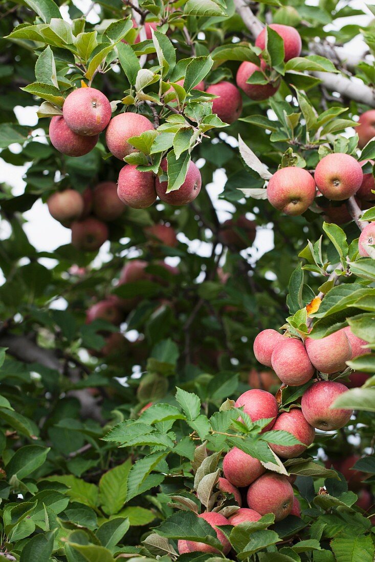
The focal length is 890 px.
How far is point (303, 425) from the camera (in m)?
1.388
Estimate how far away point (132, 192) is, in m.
1.478
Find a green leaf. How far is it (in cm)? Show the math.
Pixel: (189, 529)
Edges: (161, 522), (220, 543)
Apparent span = √((220 − 161)² + (543 − 522)²) = 63 px
Real span ≈ 9.0 cm
Depth = focal length × real span / apparent span = 890 × 9.0 / 63 = 127.1 cm
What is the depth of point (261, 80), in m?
1.809
